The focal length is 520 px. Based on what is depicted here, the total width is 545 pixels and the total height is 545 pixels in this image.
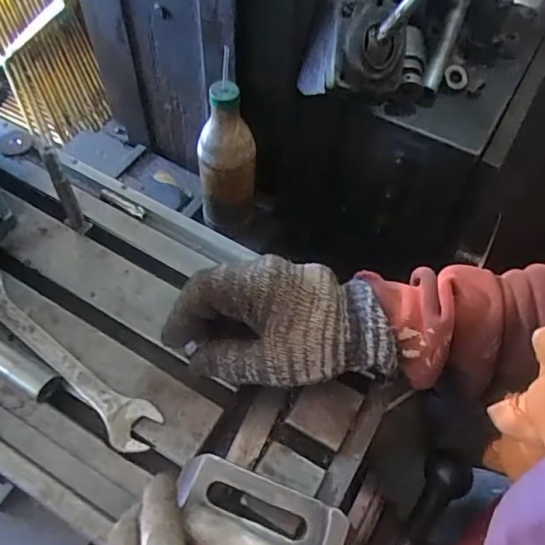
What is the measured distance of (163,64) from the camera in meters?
0.607

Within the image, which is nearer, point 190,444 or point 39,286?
point 190,444

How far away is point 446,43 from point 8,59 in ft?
4.213

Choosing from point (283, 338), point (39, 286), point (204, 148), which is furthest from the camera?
point (204, 148)

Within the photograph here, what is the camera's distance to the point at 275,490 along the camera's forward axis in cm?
33.9

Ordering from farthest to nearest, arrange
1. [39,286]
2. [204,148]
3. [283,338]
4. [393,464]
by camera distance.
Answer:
[393,464] > [204,148] > [39,286] > [283,338]

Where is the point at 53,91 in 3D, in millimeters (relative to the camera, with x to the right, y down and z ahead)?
(-651, -538, 1533)

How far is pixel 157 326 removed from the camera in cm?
41.6

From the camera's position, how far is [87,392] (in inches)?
14.94

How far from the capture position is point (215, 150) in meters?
0.564

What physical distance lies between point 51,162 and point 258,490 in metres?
0.286

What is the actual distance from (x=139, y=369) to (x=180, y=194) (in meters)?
0.348

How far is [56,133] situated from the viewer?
1580 mm

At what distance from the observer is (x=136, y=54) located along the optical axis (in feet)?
2.020

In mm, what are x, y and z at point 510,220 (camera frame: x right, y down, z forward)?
(503, -111, 1092)

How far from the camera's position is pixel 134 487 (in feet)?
1.148

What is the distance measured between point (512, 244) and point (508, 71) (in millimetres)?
575

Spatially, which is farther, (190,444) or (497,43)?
(497,43)

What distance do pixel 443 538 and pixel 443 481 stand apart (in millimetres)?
107

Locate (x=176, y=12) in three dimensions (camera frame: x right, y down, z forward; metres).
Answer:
(-0.100, -0.271, 0.540)

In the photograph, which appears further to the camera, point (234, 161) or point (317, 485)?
point (234, 161)

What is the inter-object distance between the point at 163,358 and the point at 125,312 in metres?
0.052

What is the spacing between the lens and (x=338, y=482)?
1.211ft
